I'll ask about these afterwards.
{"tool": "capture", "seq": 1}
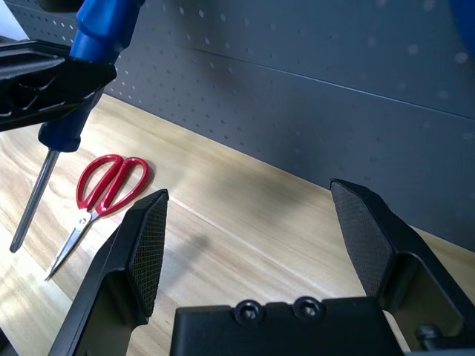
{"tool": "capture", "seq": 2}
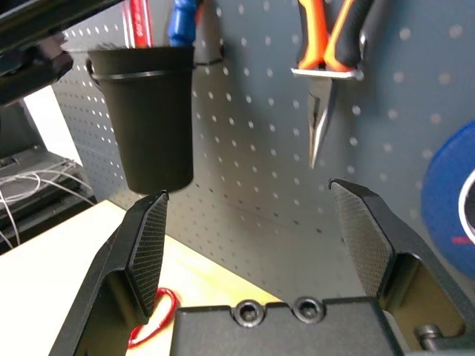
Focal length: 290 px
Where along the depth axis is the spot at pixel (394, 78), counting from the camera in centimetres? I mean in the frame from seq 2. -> around 20.0 cm
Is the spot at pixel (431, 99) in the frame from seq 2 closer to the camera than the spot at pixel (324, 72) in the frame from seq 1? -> yes
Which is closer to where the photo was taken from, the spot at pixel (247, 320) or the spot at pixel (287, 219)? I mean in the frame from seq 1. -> the spot at pixel (247, 320)
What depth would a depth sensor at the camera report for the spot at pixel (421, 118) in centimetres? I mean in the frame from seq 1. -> around 21.6 cm
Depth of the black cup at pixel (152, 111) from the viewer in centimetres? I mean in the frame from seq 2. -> around 23.0 cm
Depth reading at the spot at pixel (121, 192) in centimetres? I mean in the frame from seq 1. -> around 35.2 cm
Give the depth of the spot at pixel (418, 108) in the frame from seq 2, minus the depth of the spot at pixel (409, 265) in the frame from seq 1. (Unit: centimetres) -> 12.0 cm
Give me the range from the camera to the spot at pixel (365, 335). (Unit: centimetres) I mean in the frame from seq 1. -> around 5.7 cm
